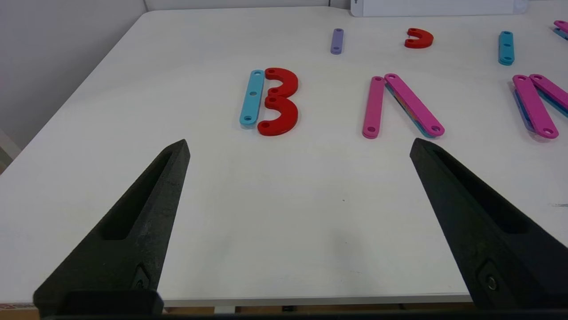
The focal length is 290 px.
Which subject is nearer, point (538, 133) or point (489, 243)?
point (489, 243)

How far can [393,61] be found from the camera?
43.5 cm

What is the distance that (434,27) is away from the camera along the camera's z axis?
51.3 centimetres

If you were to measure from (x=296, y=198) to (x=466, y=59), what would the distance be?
36.8cm

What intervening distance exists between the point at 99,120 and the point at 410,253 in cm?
37.7

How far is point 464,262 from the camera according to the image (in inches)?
3.47

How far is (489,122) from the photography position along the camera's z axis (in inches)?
13.10

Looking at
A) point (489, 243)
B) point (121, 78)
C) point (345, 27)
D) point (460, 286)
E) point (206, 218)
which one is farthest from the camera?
point (345, 27)

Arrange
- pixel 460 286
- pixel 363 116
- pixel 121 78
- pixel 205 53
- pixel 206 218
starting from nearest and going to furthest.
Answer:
pixel 460 286, pixel 206 218, pixel 363 116, pixel 121 78, pixel 205 53

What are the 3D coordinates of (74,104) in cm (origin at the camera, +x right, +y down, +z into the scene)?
(-27.8, -7.1, 38.2)

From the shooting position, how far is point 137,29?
1.793 feet

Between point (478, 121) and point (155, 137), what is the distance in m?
0.379

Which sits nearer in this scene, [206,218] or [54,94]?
[206,218]

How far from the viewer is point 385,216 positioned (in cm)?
25.1

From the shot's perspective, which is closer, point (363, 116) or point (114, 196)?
point (114, 196)

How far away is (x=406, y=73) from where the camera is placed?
412mm

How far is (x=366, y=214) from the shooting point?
0.833 feet

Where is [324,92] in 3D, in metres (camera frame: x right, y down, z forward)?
(0.058, -0.087, 0.382)

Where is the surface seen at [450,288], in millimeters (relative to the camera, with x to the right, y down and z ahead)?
(125, 96, 209)

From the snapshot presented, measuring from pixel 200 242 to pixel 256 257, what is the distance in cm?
5.0

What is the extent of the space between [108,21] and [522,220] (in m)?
0.637

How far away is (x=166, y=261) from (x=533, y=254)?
23.0 centimetres

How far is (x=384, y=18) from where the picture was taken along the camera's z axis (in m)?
0.547
